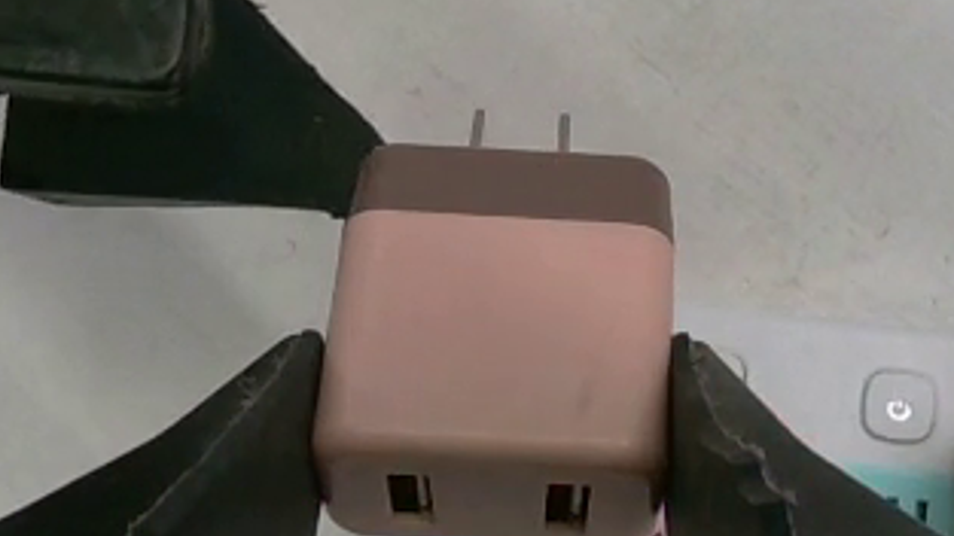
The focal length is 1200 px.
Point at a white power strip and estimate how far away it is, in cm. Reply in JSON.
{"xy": [888, 403], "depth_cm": 26.5}
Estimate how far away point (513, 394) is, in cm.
13.2
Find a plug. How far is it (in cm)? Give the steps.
Position in the image: (501, 312)
Opposite edges: (330, 319), (668, 338)
Span in the image = sqrt((668 - 330)^2 + (338 - 319)^2) = 339 px
Actual span: about 3.9 cm
Depth = focal length * actual span / span in the image = 1200 * 3.9 / 339 = 13.8 cm
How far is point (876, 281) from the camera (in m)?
0.303
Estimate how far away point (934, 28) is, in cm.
31.7
